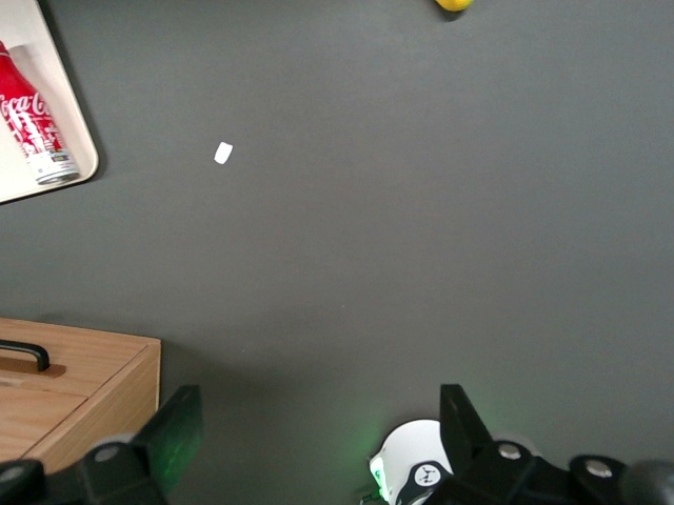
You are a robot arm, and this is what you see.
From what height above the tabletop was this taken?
23.9 inches.

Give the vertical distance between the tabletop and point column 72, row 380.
5.5 inches.

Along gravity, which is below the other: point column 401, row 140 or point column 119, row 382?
Point column 401, row 140.

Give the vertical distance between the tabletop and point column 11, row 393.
7.0 inches.

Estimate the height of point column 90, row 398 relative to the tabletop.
6.7 inches.

